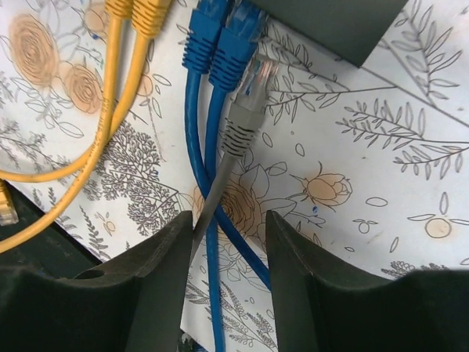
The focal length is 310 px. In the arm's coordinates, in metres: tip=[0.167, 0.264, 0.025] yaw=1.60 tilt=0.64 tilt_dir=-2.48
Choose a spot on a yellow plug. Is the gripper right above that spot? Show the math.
Yellow plug: at (151, 1)
Going straight down, the gripper lands at: (239, 207)
Offset right in the image ~ -0.031 m
Offset up in the image ~ 0.094 m
Image right, in the arm's axes = (cos(yaw), sin(yaw)) = (cos(1.60), sin(1.60)) = (-0.029, 1.000)
Image up, in the arm's axes = (-sin(yaw), cos(yaw)) = (-1.000, -0.029)
Move = offset right * image right + offset up * image up = -0.031 * (-0.029, 1.000) + 0.094 * (-1.000, -0.029) = (-0.093, -0.034) m
Goal = tip + move = (0.167, 0.264) + (-0.093, -0.034) = (0.074, 0.230) m
Distance to move = sqrt((-0.093)**2 + (-0.034)**2) = 0.099 m
Lined up (within 0.02 m)? 0.099 >= 0.02, so no
